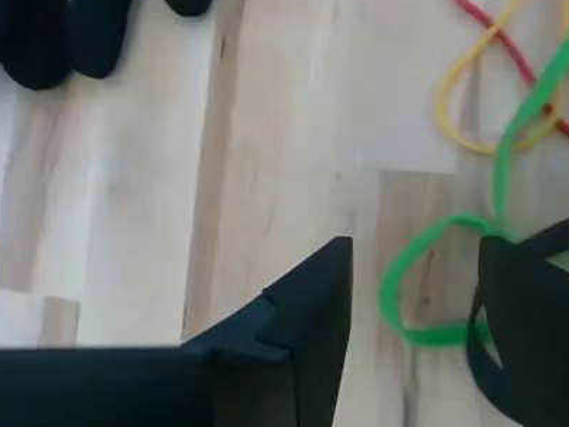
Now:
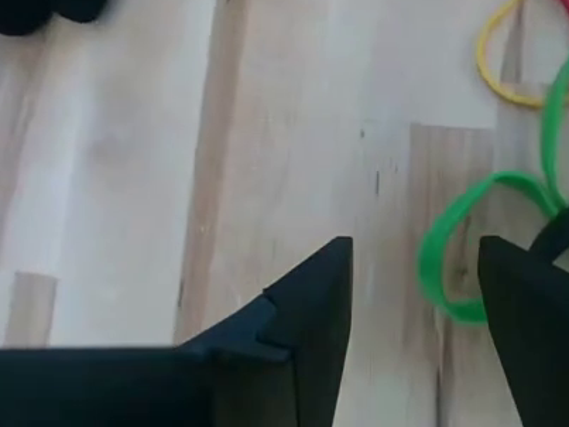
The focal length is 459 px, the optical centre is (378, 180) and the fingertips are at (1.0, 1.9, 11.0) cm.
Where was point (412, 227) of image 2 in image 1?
[380, 262]
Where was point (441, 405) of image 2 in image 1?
[408, 424]
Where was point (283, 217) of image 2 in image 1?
[271, 249]
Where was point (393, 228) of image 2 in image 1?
[364, 261]
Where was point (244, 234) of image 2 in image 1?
[238, 266]
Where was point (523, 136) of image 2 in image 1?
[478, 181]
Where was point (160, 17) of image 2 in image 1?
[163, 73]
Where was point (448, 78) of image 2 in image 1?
[413, 128]
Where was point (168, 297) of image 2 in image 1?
[174, 319]
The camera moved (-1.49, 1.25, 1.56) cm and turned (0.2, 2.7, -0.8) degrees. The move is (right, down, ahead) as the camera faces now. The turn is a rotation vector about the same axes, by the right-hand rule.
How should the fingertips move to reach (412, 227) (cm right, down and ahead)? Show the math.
In image 1: (380, 262)
Lens distortion: small
Without the rotation = (380, 262) rotated by (-0.2, -2.7, 0.8) degrees = (357, 264)
Disparity in x = 357 - 412 = -55 px
Pixels from centre = 357 - 378 = -21 px
Depth = (focal length * move right - pixels from centre * move ahead) / disparity = (459 * (-1.49) - (-21) * 1.56) / (-55) = (-683.91 - (-32.76)) / (-55) = -651.15 / (-55) = 11.8 cm
Right of the camera = (x - centre x) * depth / focal length = (412 - 378) * 11.8 / 459 = 0.9 cm
Down from the camera = (y - centre y) * depth / focal length = (227 - 180) * 11.8 / 459 = 1.2 cm
From the fingertips = (right, down, depth) - fingertips = (0.9, 1.2, 11.8) - (1.0, 1.9, 11.0) = (-0.1, -0.7, 0.8) cm
Between the fingers? maybe
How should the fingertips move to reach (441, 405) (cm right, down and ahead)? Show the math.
In image 1: (408, 424)
Lens distortion: small
Without the rotation = (408, 424) rotated by (-0.2, -2.7, 0.8) degrees = (383, 426)
Disparity in x = 383 - 441 = -58 px
Pixels from centre = 383 - 378 = 5 px
Depth = (focal length * move right - pixels from centre * move ahead) / disparity = (459 * (-1.49) - 5 * 1.56) / (-58) = (-683.91 - 7.8) / (-58) = -691.71 / (-58) = 11.9 cm
Right of the camera = (x - centre x) * depth / focal length = (441 - 378) * 11.9 / 459 = 1.6 cm
Down from the camera = (y - centre y) * depth / focal length = (405 - 180) * 11.9 / 459 = 5.8 cm
From the fingertips = (right, down, depth) - fingertips = (1.6, 5.8, 11.9) - (1.0, 1.9, 11.0) = (0.6, 3.9, 0.9) cm
Between the fingers? no
